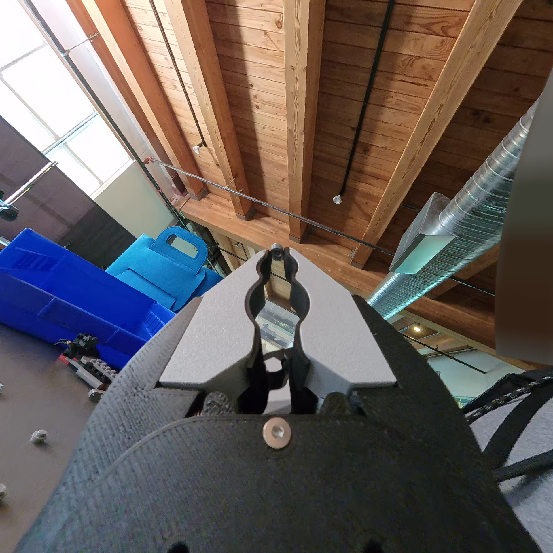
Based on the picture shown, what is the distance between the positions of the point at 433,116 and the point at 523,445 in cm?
240.2

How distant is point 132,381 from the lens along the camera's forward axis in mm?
64

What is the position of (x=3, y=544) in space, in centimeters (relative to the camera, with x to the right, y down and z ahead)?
(-10.7, 10.5, 9.1)

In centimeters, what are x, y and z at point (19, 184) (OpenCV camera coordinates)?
(-318.8, -114.3, 288.1)

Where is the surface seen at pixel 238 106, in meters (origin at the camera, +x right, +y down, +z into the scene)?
(-0.487, -2.190, 2.983)

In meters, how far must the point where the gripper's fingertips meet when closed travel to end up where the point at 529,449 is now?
0.218

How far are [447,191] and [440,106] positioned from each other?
107.4 cm

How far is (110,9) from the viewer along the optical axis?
8.384ft

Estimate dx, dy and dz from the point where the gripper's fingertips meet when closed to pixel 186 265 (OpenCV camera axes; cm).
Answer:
(-26.4, -1.6, 52.9)

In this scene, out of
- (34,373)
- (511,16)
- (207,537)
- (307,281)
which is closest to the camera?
(207,537)

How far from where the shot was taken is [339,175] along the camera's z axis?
308.6 cm

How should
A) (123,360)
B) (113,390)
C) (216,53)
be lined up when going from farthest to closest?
1. (216,53)
2. (123,360)
3. (113,390)

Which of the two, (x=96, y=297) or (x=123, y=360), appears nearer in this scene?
(x=123, y=360)

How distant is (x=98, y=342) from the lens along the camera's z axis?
0.939ft

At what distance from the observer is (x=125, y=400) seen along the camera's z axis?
2.37 inches

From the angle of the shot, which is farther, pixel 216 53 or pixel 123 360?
pixel 216 53

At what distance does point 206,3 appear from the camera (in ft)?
7.298

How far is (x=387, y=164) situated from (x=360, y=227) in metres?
1.173

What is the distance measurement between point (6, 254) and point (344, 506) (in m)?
0.381

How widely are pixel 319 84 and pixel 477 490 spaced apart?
302.3 centimetres

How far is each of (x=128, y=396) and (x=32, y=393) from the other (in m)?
0.206

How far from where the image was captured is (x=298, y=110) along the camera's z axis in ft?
7.598

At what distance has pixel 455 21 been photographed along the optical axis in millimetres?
1580

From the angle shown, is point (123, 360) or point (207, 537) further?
point (123, 360)

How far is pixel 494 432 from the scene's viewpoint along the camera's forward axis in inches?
7.48

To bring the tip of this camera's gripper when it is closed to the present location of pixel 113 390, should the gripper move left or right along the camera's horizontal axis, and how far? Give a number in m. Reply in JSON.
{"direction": "left", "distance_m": 0.044}

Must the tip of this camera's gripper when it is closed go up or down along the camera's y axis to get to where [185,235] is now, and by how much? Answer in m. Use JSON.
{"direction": "up", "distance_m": 0.109}
